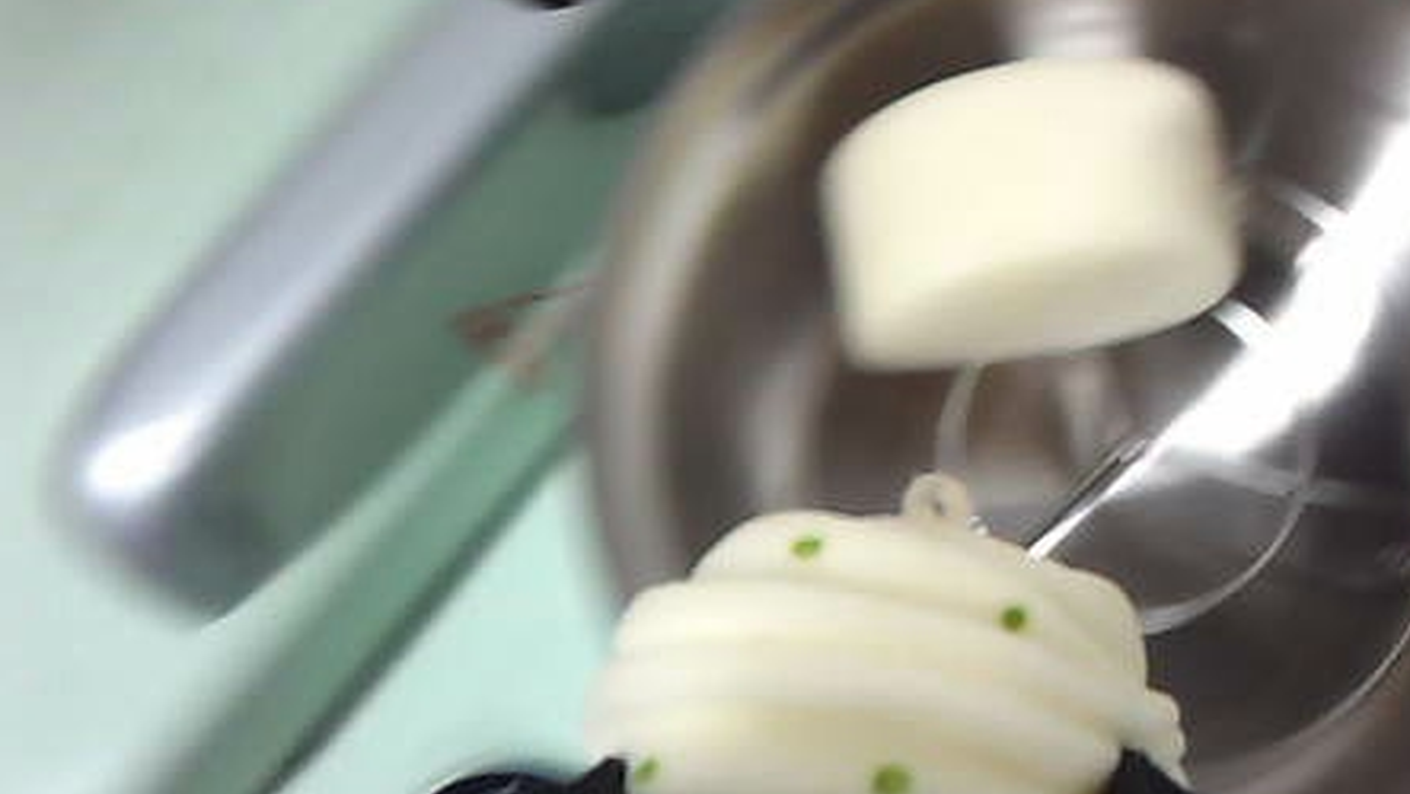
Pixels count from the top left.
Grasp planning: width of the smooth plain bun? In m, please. 0.045
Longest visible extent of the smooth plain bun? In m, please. 0.063
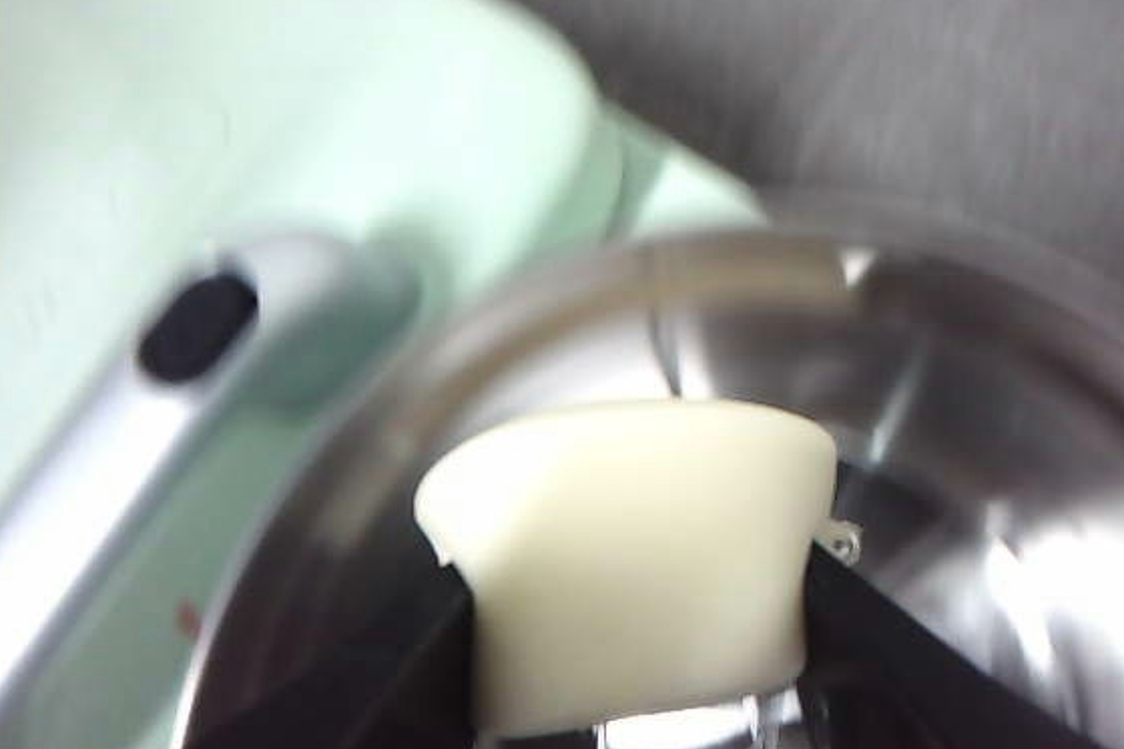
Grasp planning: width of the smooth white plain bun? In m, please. 0.045
